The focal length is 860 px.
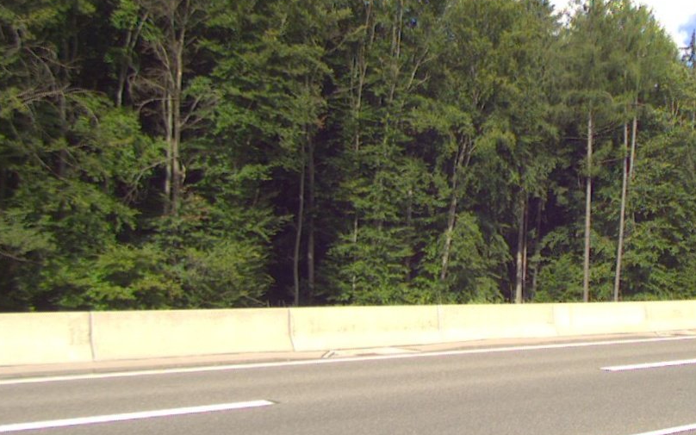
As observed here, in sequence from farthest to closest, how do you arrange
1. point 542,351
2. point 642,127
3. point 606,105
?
point 642,127
point 606,105
point 542,351

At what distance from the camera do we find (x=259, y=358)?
14470 millimetres

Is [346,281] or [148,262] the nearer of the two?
[148,262]

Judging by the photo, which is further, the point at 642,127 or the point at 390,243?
the point at 642,127

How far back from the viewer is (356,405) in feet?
30.7

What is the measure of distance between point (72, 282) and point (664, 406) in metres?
29.3

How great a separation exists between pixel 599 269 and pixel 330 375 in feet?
174

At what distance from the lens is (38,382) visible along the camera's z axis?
11.7 metres

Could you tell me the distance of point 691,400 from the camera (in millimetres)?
9577

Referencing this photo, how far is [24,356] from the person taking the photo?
13.2 m

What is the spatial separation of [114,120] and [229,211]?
7218 millimetres

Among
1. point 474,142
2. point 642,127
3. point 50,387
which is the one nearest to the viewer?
point 50,387

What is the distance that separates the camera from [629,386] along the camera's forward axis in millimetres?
10821

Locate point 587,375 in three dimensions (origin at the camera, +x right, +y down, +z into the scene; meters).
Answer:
(3.53, 2.22, 12.19)

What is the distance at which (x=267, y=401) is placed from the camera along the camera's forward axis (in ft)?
31.9

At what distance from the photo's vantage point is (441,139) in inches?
2145

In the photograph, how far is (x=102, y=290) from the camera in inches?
1380

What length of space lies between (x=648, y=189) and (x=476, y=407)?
5841 centimetres

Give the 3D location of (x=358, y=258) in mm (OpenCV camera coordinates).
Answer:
(739, 2426, 51759)

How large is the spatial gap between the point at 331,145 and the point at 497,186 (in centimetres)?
1175

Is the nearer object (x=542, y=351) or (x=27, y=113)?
(x=542, y=351)

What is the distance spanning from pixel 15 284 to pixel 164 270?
5.87 m

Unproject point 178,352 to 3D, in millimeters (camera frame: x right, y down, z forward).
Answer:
(-2741, 2150, 14395)
